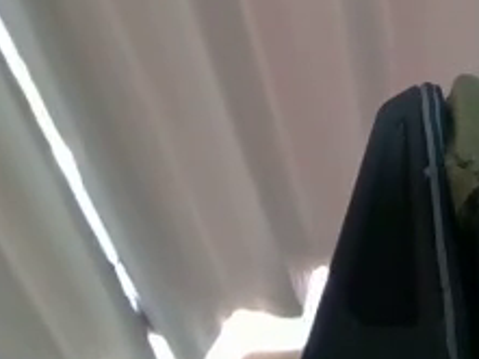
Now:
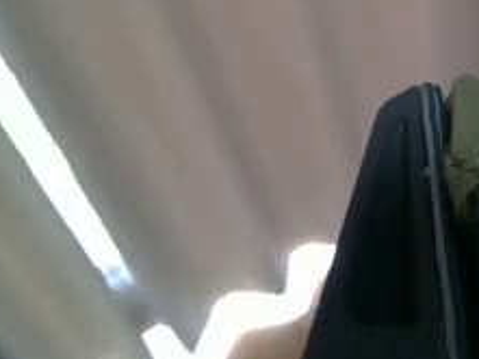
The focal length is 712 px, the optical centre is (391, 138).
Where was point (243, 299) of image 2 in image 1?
[254, 319]
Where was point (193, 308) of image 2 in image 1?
[200, 322]
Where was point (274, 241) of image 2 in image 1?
[294, 261]
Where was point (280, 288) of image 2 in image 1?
[296, 312]
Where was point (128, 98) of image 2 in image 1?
[154, 99]
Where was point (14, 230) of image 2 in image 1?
[21, 223]
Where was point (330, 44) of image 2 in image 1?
[371, 64]
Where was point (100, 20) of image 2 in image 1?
[134, 16]
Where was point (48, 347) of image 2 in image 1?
[45, 346]
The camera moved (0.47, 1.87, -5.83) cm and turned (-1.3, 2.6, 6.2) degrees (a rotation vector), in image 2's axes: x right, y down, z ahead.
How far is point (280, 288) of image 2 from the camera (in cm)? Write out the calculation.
Match in image 1: (296, 312)
Lens distortion: small
Without the rotation = (296, 312) rotated by (1.3, -2.6, -6.2) degrees = (282, 307)
Shift in y = 307 − 288 = 19 px
Pixels from centre = 307 − 138 = 169 px
Depth = (focal length × move down − pixels from centre × move ahead) / shift = (712 × 1.87 − 169 × (-5.83)) / 19 = (1331.44 − (-985.27)) / 19 = 2316.71 / 19 = 121.9 cm
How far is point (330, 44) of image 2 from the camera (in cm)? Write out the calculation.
Match in image 1: (371, 64)
Lens distortion: small
Without the rotation = (371, 64) rotated by (1.3, -2.6, -6.2) degrees = (330, 52)
Shift in y = 52 − 44 = 8 px, too small to triangulate
Estimated depth ≈ 105.9 cm
